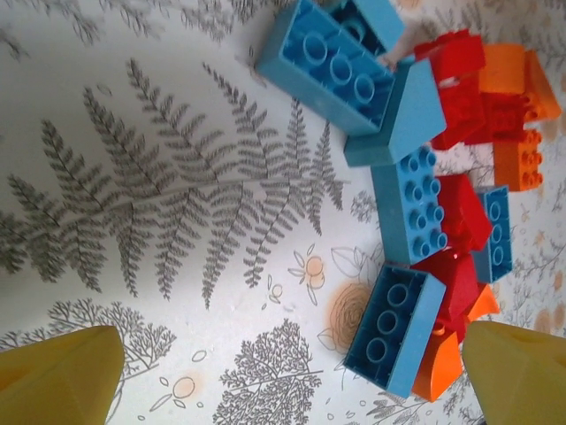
If we keep only the pixel columns to the right of the large light blue brick at (493, 260)'s center, is the light blue lego at (386, 351)'s center kept?
No.
An arm moving in from the image's right side grabs the first object it reaches horizontally. Which is it, the large light blue brick at (493, 260) or the light blue lego at (386, 351)?
The large light blue brick.
